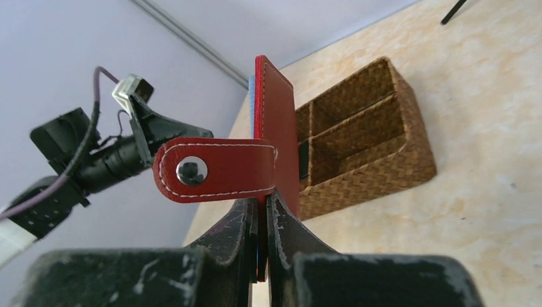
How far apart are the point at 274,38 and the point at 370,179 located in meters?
0.585

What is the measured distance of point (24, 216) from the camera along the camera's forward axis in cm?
35.6

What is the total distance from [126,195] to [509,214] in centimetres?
80.4

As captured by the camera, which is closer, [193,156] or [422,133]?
[193,156]

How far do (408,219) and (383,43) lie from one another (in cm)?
38.2

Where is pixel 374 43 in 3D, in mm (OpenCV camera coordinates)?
(220, -235, 606)

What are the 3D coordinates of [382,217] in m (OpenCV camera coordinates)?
(0.156, 0.089, 0.397)

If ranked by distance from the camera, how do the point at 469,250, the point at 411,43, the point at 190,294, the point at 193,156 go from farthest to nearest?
the point at 411,43 → the point at 469,250 → the point at 193,156 → the point at 190,294

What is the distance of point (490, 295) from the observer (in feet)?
0.899

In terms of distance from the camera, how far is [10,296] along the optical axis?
60.9 centimetres

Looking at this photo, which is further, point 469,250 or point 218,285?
point 469,250

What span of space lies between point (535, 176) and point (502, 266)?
100 mm

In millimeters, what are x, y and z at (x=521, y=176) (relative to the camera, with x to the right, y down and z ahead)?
(267, 25, 302)

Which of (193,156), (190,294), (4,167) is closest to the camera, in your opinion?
(190,294)

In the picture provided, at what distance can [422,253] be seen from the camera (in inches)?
13.29

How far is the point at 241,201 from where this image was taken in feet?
0.394

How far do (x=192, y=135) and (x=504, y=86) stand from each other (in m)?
0.403

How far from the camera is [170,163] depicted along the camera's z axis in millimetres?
90

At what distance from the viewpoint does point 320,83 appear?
26.98 inches

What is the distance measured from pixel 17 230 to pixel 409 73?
622 mm

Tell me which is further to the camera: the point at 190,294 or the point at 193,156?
the point at 193,156

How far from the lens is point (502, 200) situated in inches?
11.99

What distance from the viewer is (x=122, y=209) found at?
764mm
